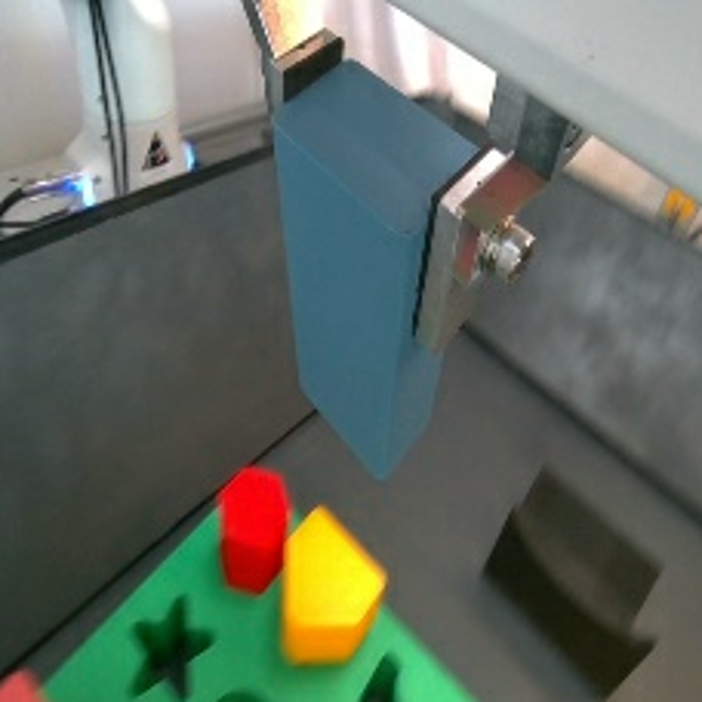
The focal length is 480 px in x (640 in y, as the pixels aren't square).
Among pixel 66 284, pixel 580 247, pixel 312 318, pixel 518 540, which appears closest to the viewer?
pixel 312 318

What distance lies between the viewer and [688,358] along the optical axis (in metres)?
0.55

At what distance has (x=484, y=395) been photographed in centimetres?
59.4

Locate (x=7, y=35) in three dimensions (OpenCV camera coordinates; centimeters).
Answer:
(-51.1, -35.3, 69.7)

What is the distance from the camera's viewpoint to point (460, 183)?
10.7cm

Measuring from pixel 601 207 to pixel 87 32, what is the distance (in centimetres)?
62.4

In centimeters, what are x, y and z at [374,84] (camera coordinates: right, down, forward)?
(0.7, -5.7, 13.6)

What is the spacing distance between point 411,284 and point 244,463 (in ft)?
1.25

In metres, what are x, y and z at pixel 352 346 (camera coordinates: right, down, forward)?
(0.000, -0.001, 0.153)

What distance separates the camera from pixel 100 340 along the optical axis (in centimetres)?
39.2

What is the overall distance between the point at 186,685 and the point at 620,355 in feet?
1.74

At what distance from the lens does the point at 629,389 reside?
1.866 ft

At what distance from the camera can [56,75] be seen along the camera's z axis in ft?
2.49

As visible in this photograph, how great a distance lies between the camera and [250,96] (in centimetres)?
107.3

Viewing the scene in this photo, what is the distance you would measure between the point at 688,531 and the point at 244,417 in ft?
1.56

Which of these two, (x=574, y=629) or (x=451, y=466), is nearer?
(x=574, y=629)

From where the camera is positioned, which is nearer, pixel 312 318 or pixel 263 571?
pixel 312 318

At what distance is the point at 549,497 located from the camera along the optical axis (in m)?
0.48

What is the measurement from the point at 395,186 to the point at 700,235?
0.70 metres

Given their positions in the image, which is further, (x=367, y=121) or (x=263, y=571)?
(x=263, y=571)

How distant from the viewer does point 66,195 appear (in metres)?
0.61

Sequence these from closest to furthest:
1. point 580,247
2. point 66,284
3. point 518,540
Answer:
point 66,284, point 518,540, point 580,247

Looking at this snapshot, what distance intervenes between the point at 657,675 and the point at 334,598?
310 millimetres
